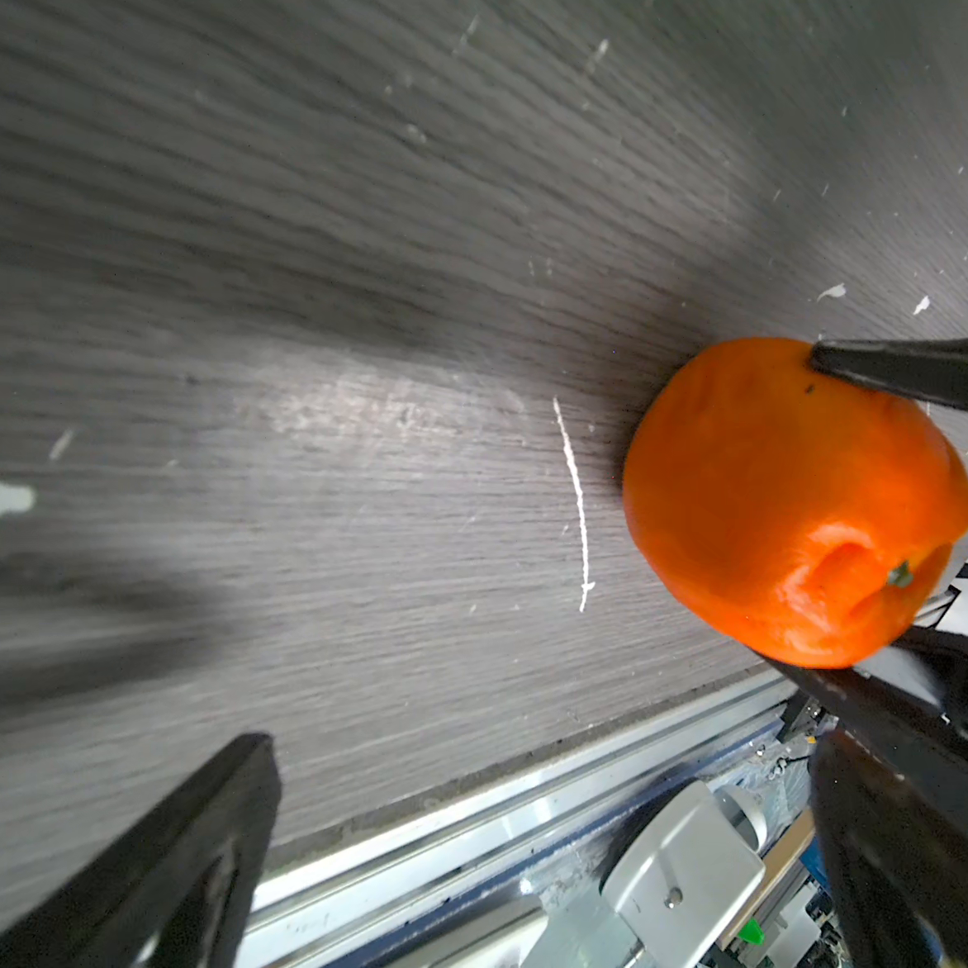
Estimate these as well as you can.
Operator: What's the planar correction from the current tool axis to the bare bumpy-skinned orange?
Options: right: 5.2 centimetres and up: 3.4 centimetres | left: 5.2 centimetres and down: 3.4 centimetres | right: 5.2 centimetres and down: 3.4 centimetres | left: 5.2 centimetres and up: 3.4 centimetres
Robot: right: 5.2 centimetres and up: 3.4 centimetres
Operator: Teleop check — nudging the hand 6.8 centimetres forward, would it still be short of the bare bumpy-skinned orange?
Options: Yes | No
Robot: No
